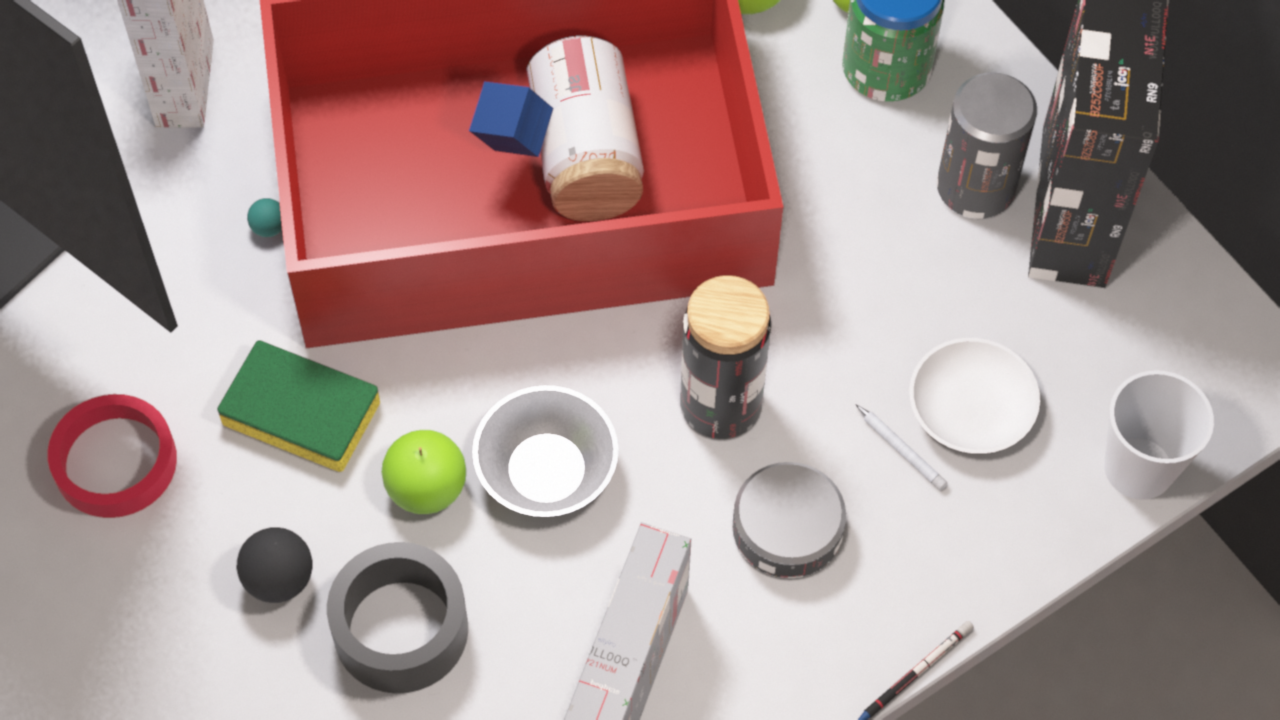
> Calculate the distance from the ball located at <265, 217> to the cube located at <511, 119>.
(A) 0.10 m (B) 0.22 m
B
> please estimate depth for the cup located at <1156, 431>
(A) 0.62 m (B) 1.84 m (C) 1.07 m (D) 0.36 m
B
> What's the range from the camera to the pen located at <916, 671>?
(A) 0.98 m (B) 1.75 m
B
> Give the depth of the ball located at <265, 217> relative to the camera.
(A) 1.91 m (B) 3.84 m
A
> In this photo, does the cube located at <511, 119> lie less than 5 m from the point the shot was taken from?
(A) Yes (B) No
A
> Compute the depth of the surface at <405, 181> in camera coordinates.
(A) 1.96 m (B) 1.24 m
A
